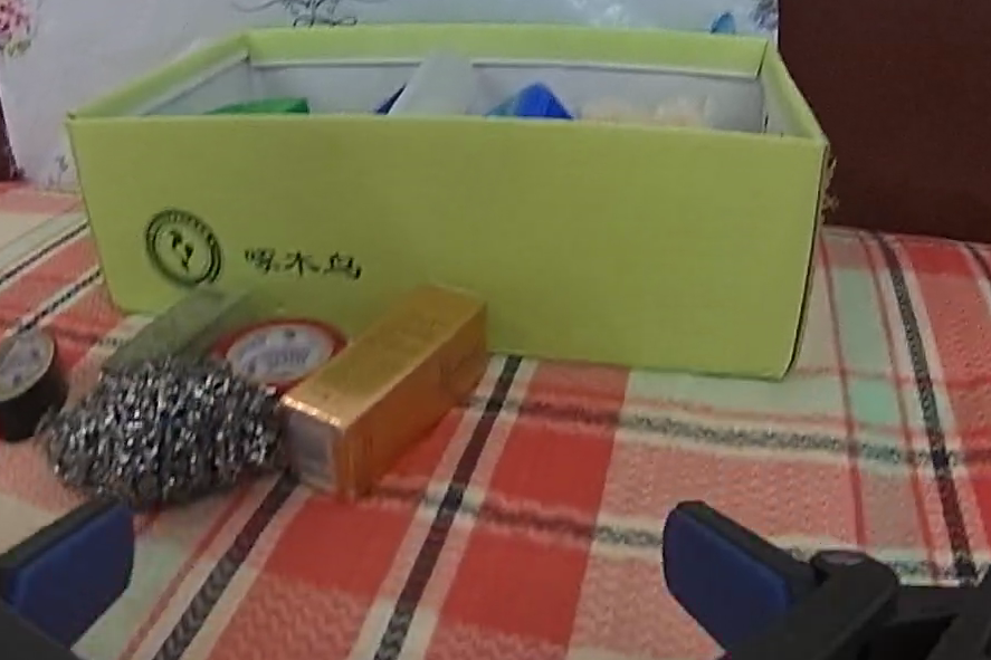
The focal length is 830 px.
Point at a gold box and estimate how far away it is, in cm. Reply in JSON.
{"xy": [388, 386], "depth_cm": 23.7}
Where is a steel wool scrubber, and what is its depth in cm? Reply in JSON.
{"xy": [164, 431], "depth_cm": 22.0}
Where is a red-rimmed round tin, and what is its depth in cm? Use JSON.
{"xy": [276, 353], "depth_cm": 27.8}
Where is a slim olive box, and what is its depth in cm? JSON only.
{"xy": [181, 323], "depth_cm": 29.0}
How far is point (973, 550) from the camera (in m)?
0.19
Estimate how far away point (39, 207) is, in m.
0.48
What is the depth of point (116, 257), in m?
0.33
